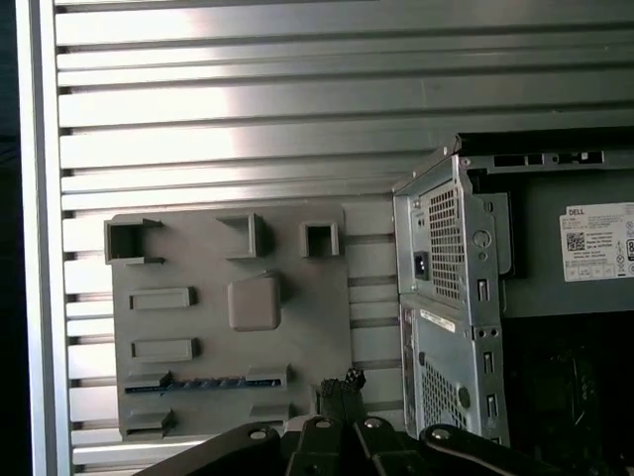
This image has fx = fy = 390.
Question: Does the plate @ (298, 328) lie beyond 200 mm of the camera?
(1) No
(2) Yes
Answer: 2

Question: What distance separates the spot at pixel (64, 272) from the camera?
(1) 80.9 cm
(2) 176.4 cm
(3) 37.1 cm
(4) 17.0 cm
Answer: 3

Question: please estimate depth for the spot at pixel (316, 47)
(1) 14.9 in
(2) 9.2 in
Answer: 1

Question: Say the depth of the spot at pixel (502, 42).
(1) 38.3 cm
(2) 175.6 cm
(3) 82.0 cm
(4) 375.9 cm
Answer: 1

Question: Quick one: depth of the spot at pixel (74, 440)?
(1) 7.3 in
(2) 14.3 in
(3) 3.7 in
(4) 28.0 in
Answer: 2

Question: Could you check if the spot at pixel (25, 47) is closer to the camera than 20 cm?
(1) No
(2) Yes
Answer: 1

